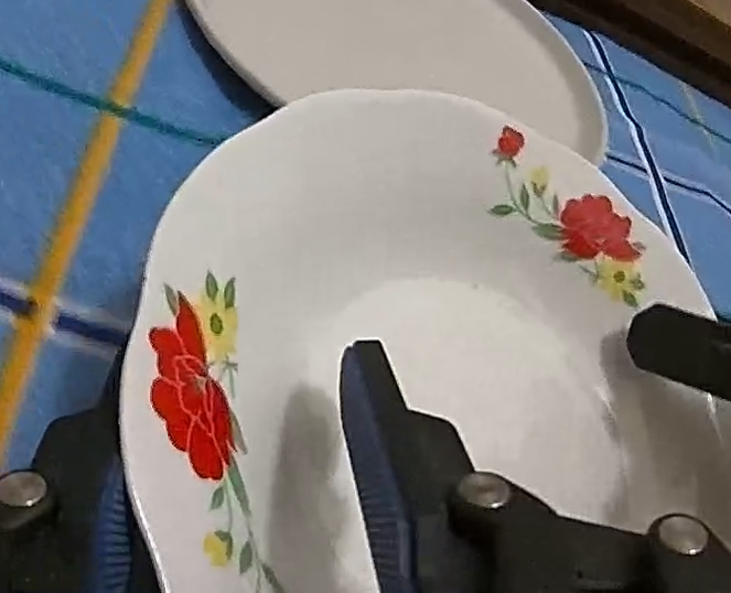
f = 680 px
Prompt: Which is the more distant of the surface at 175,474 and the surface at 560,445?
Response: The surface at 560,445

Prompt: Which is the more distant of the surface at 186,213 and the surface at 537,200?
Response: The surface at 537,200

Prompt: What distance is the surface at 162,136 from the camera at?
Response: Approx. 7.7 inches

Prompt: depth from camera for the surface at 212,110
Response: Approx. 8.3 inches

Prompt: Could you estimate how far the surface at 181,171 is from the camera?
Response: Approx. 7.5 inches

